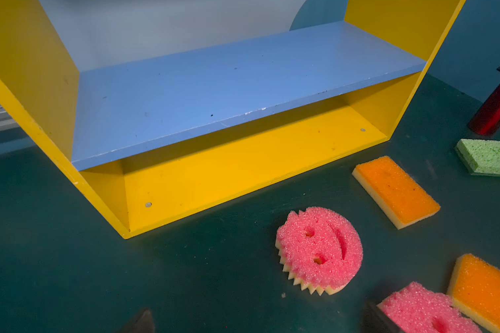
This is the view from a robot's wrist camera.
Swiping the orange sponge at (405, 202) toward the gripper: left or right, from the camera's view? left
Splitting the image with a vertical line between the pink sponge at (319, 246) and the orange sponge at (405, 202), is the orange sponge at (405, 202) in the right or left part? right
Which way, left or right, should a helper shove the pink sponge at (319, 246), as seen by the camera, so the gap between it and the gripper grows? right
